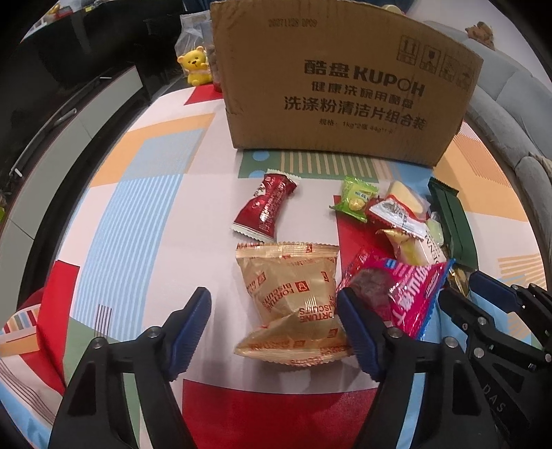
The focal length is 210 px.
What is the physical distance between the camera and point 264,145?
0.642 feet

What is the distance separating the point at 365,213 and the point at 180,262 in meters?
0.142

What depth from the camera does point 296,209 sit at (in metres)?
0.169

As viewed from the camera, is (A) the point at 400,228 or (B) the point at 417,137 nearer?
(A) the point at 400,228

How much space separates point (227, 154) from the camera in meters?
0.208

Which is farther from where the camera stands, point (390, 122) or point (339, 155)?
point (339, 155)

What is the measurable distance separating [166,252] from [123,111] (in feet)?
4.923

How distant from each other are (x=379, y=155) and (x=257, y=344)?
20.3 centimetres

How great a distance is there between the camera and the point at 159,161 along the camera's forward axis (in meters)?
0.215

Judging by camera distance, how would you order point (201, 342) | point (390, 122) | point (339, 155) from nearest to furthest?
point (201, 342) → point (390, 122) → point (339, 155)

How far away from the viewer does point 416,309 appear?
0.277 ft

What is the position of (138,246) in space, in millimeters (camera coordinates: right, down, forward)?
(-119, 10, 161)

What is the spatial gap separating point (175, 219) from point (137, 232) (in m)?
0.042

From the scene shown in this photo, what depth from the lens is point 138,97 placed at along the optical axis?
42.74 inches

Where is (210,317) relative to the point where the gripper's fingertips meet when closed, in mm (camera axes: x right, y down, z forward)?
(-42, 21, 1)

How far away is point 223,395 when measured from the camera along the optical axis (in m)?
0.105

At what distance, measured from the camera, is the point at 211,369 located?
0.374 feet

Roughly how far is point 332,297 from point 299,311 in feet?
0.068

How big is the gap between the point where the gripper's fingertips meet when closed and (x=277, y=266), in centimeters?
2.5

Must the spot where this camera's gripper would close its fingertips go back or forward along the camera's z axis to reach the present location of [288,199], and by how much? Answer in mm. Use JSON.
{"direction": "forward", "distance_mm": 44}

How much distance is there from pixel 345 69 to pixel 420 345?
17.8 centimetres

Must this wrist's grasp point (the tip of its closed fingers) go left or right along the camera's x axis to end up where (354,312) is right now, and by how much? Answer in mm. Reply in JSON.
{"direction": "right", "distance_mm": 37}

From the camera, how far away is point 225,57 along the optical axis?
115 mm

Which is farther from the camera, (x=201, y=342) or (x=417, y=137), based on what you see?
(x=417, y=137)

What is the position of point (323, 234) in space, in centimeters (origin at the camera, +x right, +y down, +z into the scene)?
(3.8, 0.0, 15.8)

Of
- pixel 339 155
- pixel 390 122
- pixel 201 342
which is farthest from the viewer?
pixel 339 155

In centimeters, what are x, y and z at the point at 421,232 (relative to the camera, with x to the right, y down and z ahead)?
(9.9, -0.2, 11.8)
